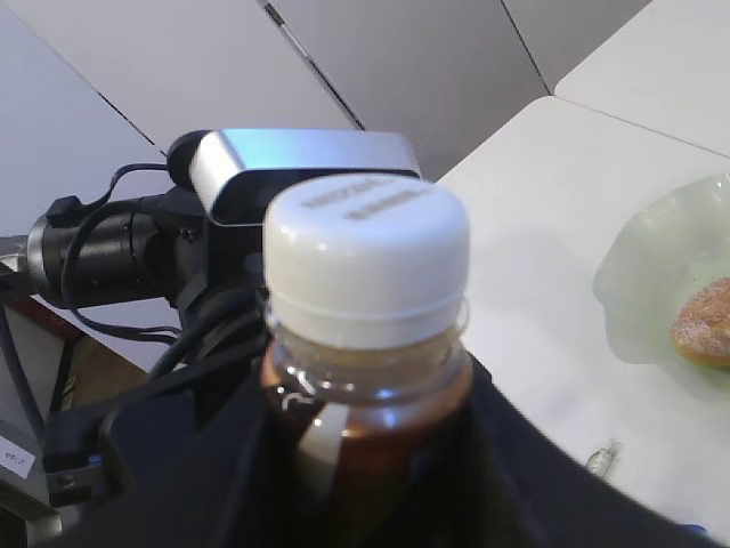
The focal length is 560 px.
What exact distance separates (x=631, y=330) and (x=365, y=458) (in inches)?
17.60

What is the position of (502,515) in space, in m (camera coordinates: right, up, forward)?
(0.017, -0.033, 0.070)

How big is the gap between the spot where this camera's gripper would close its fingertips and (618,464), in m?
0.407

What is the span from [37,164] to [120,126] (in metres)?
0.204

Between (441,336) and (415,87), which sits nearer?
(441,336)

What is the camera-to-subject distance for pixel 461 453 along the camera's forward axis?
93 mm

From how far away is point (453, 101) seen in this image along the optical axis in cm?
142.2

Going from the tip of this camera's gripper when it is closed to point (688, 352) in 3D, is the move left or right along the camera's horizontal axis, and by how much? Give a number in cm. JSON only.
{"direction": "right", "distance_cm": 25.1}

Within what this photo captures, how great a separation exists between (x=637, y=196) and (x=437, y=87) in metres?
0.860

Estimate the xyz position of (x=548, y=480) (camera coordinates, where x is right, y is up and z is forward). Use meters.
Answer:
(0.023, -0.029, 0.073)

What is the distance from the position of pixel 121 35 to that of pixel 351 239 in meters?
1.279

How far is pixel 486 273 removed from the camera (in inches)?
26.78

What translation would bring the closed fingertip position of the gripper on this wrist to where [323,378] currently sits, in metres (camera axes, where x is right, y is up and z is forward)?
(-0.005, 0.007, -0.038)

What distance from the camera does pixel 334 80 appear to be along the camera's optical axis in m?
1.324

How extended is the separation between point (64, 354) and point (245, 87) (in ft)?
6.463

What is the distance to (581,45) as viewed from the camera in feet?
4.614

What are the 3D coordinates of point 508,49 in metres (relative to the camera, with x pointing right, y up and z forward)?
(0.347, 0.498, 1.384)

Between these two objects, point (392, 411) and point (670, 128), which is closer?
point (392, 411)

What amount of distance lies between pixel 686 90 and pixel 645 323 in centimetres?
35.1

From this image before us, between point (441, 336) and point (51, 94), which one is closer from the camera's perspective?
point (441, 336)

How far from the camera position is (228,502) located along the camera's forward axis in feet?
0.227

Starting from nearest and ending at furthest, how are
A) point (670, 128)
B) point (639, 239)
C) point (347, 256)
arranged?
point (347, 256), point (639, 239), point (670, 128)

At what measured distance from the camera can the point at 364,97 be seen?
1362mm

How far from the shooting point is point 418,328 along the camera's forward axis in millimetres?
79

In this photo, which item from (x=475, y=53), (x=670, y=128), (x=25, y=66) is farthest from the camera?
(x=475, y=53)

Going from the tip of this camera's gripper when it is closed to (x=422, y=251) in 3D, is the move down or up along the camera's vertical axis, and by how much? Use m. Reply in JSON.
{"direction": "up", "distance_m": 0.026}

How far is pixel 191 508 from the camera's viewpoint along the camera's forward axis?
67mm
